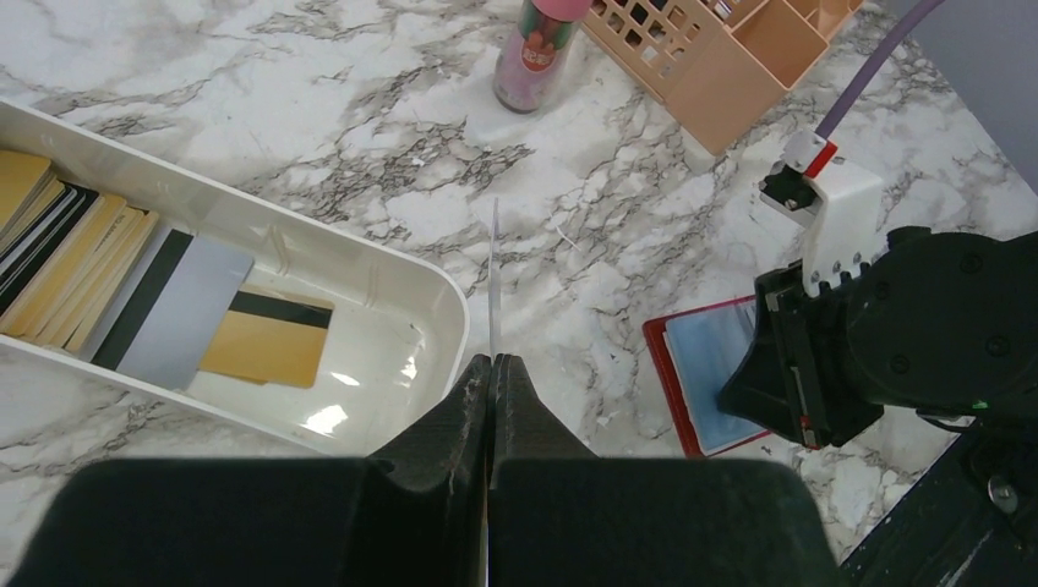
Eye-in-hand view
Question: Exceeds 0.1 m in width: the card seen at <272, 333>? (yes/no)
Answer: No

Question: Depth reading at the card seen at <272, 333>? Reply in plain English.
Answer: The card seen at <272, 333> appears at a camera distance of 0.308 m.

